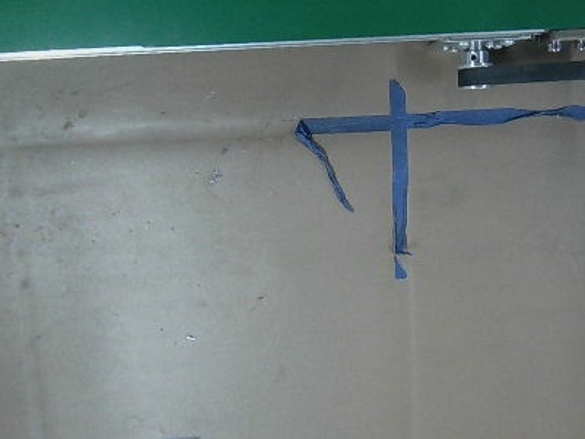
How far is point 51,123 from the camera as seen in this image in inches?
17.39

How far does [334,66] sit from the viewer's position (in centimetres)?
42.4

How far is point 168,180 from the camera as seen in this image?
17.43 inches

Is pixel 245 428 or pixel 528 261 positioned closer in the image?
pixel 528 261

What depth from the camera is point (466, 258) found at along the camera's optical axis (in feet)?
1.439

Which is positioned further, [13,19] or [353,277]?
[353,277]

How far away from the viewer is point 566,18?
0.343m

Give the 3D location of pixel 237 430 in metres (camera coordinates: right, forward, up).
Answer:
(-0.037, 0.467, -0.143)

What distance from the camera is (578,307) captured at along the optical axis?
0.439 meters

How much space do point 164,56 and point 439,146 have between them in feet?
0.598

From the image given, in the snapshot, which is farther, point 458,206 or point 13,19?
point 458,206

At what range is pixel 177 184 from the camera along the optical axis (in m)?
0.443

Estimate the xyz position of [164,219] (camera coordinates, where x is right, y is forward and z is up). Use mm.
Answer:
(-82, 447, 0)

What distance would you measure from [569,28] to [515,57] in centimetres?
3.4

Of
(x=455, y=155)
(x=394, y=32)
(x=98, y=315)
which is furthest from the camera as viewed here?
(x=98, y=315)

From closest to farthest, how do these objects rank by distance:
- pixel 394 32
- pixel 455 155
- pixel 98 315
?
1. pixel 394 32
2. pixel 455 155
3. pixel 98 315

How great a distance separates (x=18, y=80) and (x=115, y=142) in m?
0.070

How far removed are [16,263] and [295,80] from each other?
0.216 meters

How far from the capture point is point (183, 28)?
1.167 feet

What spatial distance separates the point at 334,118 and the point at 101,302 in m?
0.194

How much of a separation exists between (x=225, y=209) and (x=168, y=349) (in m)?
0.102

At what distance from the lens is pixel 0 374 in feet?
1.544

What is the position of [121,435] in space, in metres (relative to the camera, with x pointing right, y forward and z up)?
(-0.114, 0.473, -0.146)
